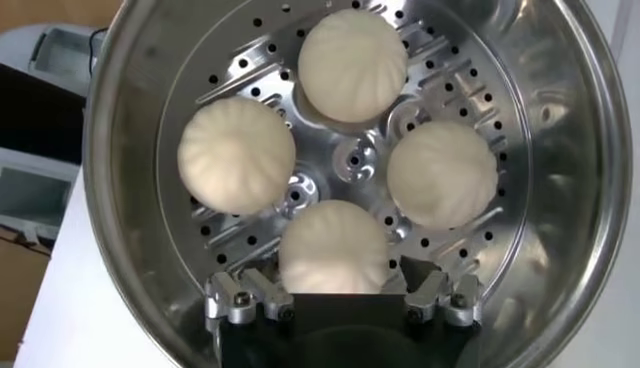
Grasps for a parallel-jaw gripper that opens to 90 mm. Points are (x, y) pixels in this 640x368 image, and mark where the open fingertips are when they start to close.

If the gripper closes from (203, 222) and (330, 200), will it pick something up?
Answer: No

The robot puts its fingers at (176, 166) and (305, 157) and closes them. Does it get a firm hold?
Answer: Yes

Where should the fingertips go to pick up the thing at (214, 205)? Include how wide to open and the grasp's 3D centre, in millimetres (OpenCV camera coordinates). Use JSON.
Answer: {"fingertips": [[198, 211], [282, 106]], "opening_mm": 90, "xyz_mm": [-56, -18, 220]}

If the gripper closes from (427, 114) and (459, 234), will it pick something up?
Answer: Yes

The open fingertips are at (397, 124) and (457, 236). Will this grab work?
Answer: Yes

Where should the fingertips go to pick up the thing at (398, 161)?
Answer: [[422, 114], [450, 238]]

